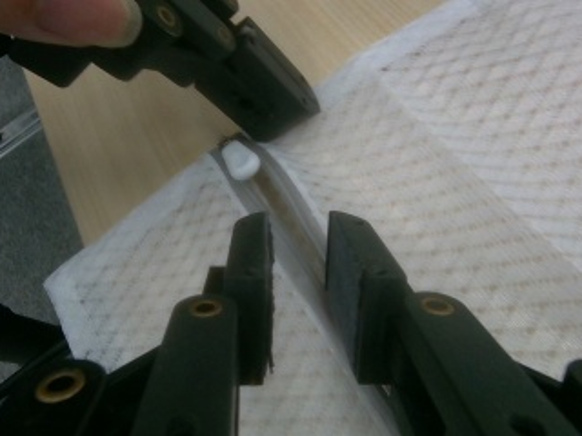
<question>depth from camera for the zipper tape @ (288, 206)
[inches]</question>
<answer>5.6 inches</answer>
